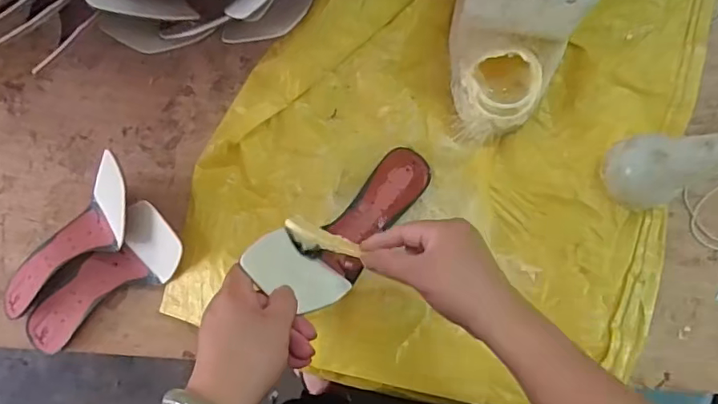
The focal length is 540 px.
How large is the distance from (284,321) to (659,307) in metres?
0.393

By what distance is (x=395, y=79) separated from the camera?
56.4cm

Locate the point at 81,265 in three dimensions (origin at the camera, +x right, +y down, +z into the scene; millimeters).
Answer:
(-300, 69, 568)

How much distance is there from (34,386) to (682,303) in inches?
55.96

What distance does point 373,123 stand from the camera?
569 mm

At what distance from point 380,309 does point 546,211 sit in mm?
191

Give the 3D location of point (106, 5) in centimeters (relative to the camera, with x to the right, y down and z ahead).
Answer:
(-22.6, -17.6, 48.8)

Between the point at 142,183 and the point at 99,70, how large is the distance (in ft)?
0.449

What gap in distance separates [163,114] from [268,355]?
1.139 feet

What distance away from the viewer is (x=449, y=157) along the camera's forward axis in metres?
0.564

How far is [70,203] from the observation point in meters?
0.594

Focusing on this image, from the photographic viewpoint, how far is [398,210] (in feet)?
1.764

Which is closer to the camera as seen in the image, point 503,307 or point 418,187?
point 503,307

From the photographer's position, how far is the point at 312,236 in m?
0.484

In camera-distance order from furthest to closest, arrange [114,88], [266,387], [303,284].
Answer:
[114,88] > [303,284] > [266,387]

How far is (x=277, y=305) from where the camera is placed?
1.299 feet

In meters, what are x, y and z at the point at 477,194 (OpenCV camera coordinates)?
(0.120, -0.007, 0.556)

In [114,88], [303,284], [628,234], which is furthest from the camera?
[114,88]

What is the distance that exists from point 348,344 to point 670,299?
32.3 cm

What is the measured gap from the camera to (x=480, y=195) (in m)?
0.556

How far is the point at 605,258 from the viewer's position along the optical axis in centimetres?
52.6

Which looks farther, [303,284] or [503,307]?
[303,284]
